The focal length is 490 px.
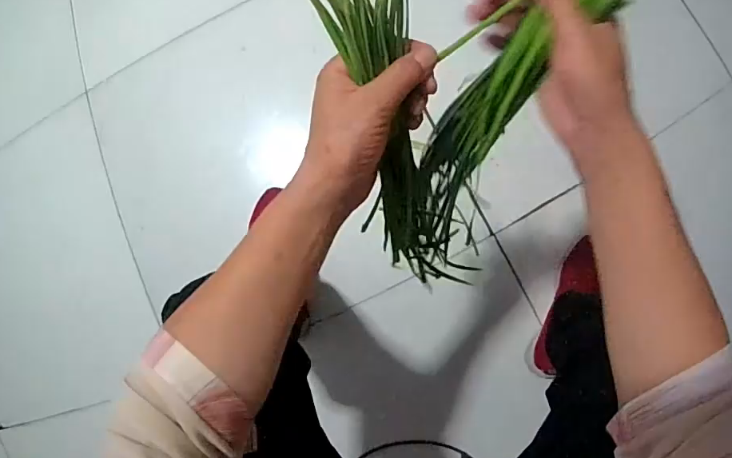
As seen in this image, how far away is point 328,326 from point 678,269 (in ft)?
2.038

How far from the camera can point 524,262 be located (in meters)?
0.776

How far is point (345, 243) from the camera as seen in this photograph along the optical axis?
2.653 ft

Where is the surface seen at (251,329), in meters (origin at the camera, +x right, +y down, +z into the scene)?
(-0.071, 0.065, 0.300)

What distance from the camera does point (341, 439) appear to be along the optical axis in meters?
0.812

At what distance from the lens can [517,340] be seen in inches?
30.65

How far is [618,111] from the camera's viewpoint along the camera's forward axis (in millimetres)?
267

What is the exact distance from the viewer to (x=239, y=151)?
870 mm

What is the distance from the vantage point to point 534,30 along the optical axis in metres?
0.292

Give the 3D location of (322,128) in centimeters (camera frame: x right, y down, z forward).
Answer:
(-2.8, -6.4, 30.7)

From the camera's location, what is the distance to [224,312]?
0.298 m

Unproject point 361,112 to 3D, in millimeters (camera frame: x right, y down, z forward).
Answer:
(-3, -72, 299)

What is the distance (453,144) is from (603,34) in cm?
14.3

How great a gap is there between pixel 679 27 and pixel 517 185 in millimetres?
476

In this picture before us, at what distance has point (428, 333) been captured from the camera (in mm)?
792
